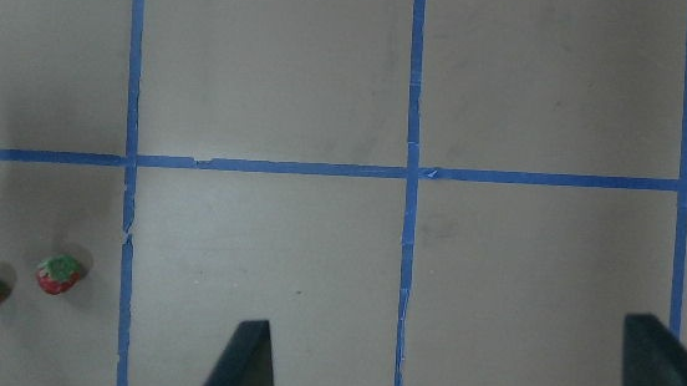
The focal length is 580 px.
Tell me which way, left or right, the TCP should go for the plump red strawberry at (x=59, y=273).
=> For the plump red strawberry at (x=59, y=273), it's left.
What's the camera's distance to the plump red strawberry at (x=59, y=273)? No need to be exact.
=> 48 centimeters.
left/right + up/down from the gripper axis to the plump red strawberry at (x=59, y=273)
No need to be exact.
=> Shift 30 centimeters to the left and 10 centimeters down.
